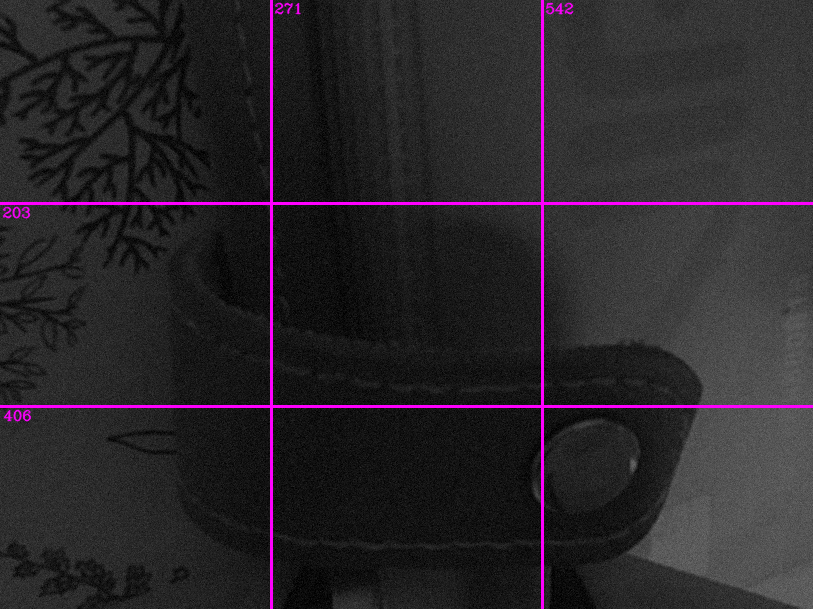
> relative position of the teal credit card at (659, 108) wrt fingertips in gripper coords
1.9 cm to the right, 4.7 cm up and 1.2 cm forward.
